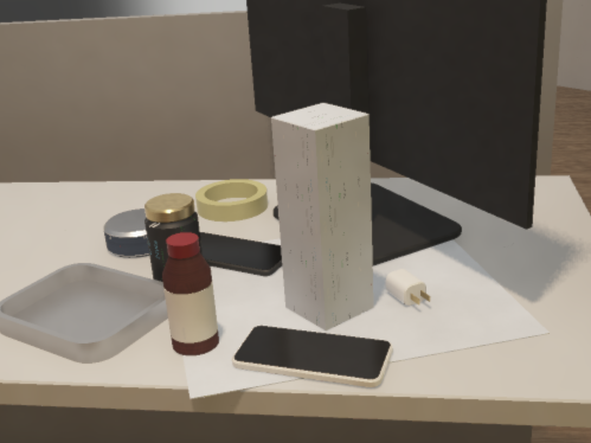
the phone seen at (314, 355) to the tray seen at (83, 312) straight line	11 inches.
depth reading for the phone seen at (314, 355)	28 inches.
viewer distance to the tray seen at (83, 312)	33 inches.
depth of the box seen at (325, 212)	29 inches.
point (308, 191) / the box seen at (325, 212) distance	1 inch.
measured depth of point (503, 33)	28 inches.
